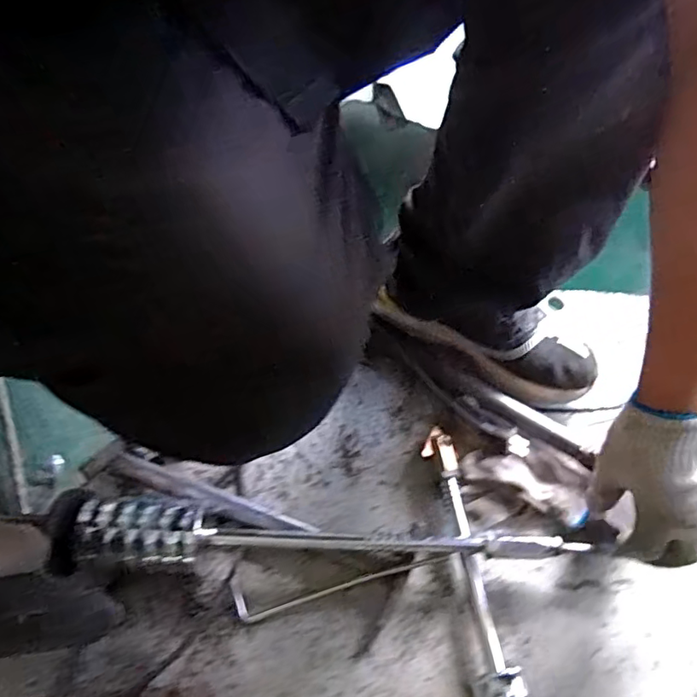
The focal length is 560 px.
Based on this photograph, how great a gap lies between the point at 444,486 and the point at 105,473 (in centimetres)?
33.2

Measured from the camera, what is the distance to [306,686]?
0.464m

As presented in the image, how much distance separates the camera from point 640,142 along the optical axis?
1.244ft

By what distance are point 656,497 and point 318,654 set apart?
1.059 ft

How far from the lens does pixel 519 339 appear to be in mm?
568

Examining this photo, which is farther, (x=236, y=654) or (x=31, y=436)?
(x=31, y=436)

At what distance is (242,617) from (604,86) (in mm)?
505

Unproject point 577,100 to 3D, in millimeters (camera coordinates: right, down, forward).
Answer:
(151, -160, 370)

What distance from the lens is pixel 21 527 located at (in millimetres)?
402

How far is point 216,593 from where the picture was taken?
0.511 m

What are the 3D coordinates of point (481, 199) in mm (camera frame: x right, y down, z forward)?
(104, -112, 434)

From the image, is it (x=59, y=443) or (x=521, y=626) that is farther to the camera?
(x=59, y=443)

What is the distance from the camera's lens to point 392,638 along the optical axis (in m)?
0.477

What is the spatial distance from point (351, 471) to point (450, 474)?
0.105 m

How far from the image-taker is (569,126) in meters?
0.383

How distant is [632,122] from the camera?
0.370 metres

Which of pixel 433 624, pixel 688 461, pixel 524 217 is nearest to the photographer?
pixel 688 461

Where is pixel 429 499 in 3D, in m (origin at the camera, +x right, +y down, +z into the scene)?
(0.082, 0.153, 0.540)

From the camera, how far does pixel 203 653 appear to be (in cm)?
48.5

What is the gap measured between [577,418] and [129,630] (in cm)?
49.3

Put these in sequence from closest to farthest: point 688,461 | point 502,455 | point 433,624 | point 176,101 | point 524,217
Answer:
point 176,101 < point 688,461 < point 524,217 < point 433,624 < point 502,455

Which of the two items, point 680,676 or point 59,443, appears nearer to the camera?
point 680,676

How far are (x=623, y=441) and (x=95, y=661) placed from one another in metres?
0.481
